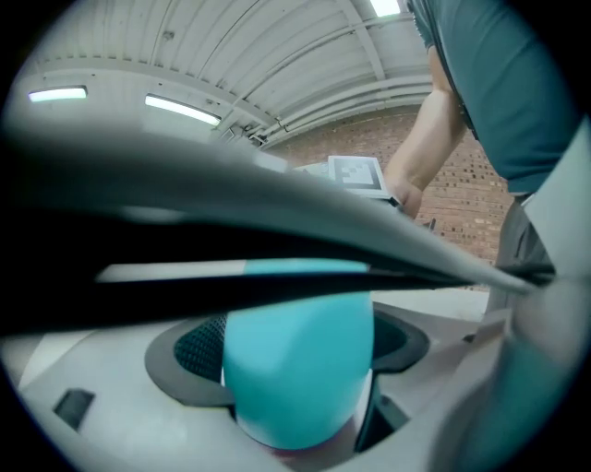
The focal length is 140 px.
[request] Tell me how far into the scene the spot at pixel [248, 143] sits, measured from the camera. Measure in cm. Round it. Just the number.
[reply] 244
